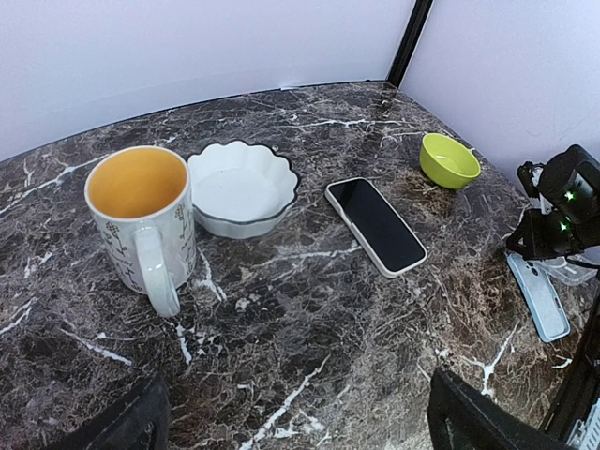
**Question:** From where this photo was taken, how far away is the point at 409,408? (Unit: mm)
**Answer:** 265 millimetres

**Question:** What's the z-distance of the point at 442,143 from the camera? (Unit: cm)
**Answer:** 51.7 centimetres

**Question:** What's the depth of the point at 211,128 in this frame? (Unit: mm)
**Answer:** 484 millimetres

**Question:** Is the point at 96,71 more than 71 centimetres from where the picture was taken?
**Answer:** no

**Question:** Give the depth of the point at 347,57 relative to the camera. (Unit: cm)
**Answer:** 68.0 centimetres

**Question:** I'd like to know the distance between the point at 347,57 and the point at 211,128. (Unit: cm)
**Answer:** 40.5 centimetres

